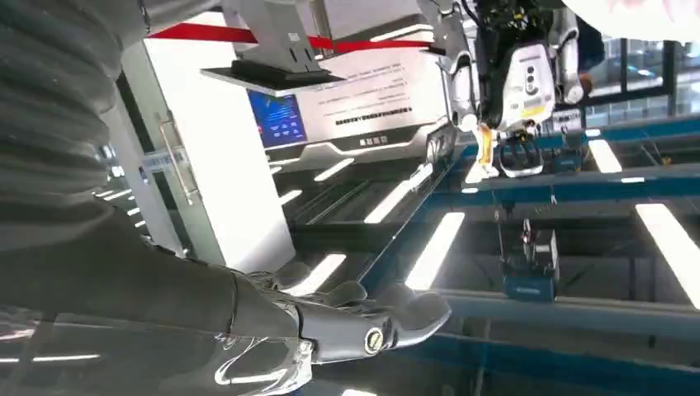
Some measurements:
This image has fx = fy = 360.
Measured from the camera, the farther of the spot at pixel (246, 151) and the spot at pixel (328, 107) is the spot at pixel (328, 107).
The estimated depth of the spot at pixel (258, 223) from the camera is 3.63 metres.
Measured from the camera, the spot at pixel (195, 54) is 3.07 metres away.
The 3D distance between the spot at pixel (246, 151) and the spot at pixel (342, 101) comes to 4.57 metres.
